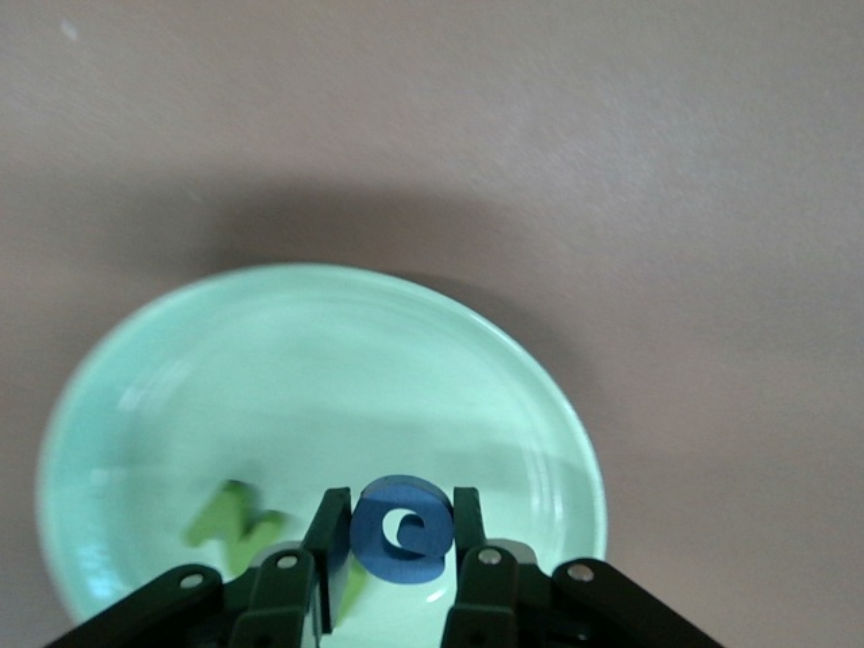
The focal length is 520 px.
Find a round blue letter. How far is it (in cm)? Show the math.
Position in the image: (401, 527)
Edges: (386, 579), (420, 478)
Apparent size = √((420 - 386)² + (579 - 478)²) = 107 px
Actual size ≈ 3.1 cm
Depth = focal length · actual size / apparent size = 520 · 3.1 / 107 = 15.1 cm
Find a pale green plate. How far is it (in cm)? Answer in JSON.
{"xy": [338, 358], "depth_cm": 18.9}
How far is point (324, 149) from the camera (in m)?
0.176
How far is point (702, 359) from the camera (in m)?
0.191
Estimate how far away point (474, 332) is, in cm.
17.2
